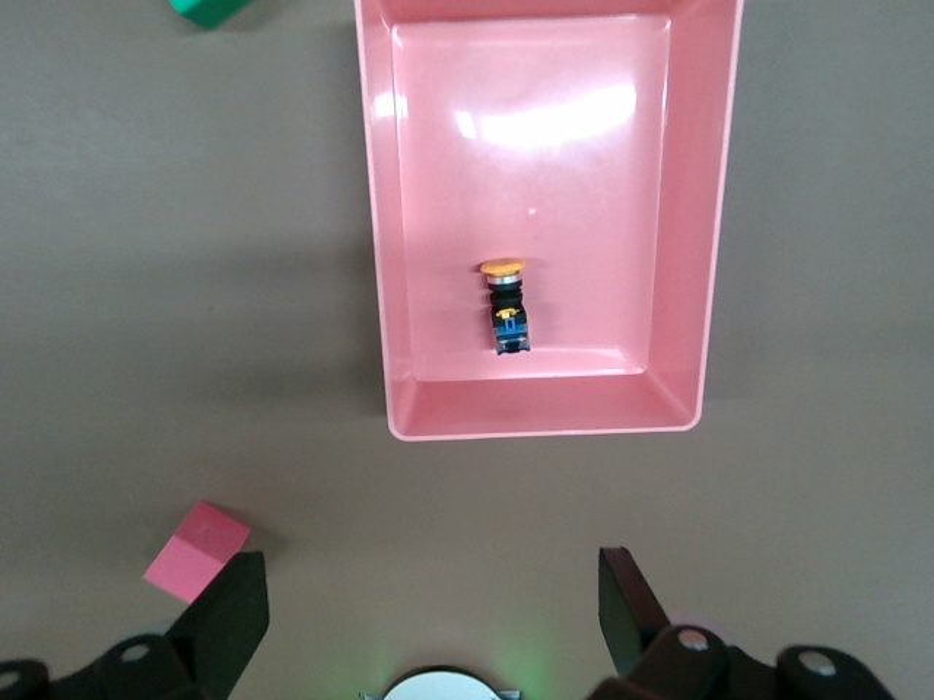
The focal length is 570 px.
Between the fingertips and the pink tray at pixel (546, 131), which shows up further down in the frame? The fingertips.
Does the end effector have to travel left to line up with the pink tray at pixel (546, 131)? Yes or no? No.
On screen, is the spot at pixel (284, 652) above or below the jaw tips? Below.
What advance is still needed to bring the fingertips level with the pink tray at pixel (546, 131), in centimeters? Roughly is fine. ~32cm.
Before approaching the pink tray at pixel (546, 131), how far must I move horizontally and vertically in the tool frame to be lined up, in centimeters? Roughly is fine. Right by 8cm, up by 20cm.
